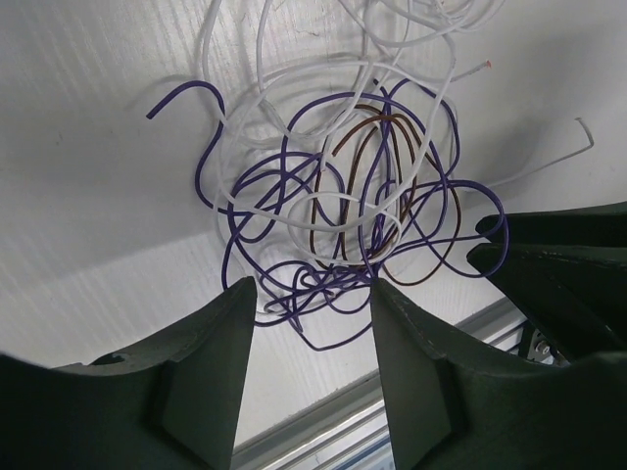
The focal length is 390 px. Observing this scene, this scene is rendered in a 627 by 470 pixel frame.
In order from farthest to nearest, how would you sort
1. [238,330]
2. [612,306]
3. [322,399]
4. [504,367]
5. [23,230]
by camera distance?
1. [322,399]
2. [612,306]
3. [23,230]
4. [238,330]
5. [504,367]

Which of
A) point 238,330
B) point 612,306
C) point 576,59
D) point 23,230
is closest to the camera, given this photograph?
point 238,330

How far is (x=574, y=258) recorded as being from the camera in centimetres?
18.2

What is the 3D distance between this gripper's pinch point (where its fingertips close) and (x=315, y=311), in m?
0.080

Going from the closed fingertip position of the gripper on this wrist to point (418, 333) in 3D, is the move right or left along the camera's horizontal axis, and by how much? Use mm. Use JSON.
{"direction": "right", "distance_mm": 25}

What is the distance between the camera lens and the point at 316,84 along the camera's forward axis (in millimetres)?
161

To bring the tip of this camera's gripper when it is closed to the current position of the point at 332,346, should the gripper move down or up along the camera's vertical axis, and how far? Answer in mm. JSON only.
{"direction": "down", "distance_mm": 50}

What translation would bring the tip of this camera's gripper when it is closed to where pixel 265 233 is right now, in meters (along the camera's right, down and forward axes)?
(-0.022, -0.021, 0.033)

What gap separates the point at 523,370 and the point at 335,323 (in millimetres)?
182

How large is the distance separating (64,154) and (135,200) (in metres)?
0.028

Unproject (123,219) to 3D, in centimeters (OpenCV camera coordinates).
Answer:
(-7.6, -0.8, 15.2)

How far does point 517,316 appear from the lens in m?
0.349

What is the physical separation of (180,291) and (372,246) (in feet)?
0.341

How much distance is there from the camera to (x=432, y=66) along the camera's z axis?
182 mm

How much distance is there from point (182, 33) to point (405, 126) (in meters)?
0.110

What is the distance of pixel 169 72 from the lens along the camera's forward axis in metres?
0.135

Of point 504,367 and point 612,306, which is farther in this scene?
point 612,306

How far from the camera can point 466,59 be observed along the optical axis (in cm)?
18.9

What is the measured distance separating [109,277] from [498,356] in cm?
15.0

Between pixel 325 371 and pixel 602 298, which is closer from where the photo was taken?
pixel 602 298

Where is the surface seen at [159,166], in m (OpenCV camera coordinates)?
(-0.061, -0.029, 0.149)

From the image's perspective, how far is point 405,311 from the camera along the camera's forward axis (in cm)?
10.4

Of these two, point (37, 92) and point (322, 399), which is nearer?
point (37, 92)

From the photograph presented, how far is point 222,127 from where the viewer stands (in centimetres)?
15.3

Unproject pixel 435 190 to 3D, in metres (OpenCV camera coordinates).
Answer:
(0.069, -0.029, 0.221)

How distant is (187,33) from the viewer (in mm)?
132

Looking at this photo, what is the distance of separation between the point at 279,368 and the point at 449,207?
0.471 ft
